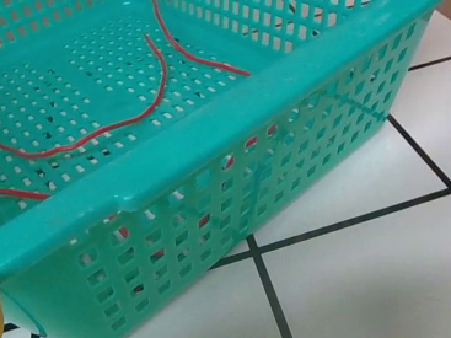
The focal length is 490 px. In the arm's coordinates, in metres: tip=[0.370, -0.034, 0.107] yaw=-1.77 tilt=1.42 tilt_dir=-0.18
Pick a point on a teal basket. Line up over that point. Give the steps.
Teal basket: pixel (203, 155)
Where the gripper would land: below the image
Error right in the image ~ -0.008 m
Error up in the image ~ 0.037 m
Image right, in the arm's axes = (cos(yaw), sin(yaw)) = (cos(-1.77), sin(-1.77)) = (-0.198, -0.980)
Image up, in the arm's axes = (-sin(yaw), cos(yaw)) = (0.980, -0.198)
Move = error right * image right + error up * image up = -0.008 * (-0.198, -0.980) + 0.037 * (0.980, -0.198) = (0.038, 0.001) m
New position = tip + move = (0.370, -0.034) + (0.038, 0.001) = (0.408, -0.033) m
Distance to move = sqrt(0.038**2 + 0.001**2) = 0.038 m
Lined up before the move (within 0.02 m)? 0.038 >= 0.02, so no
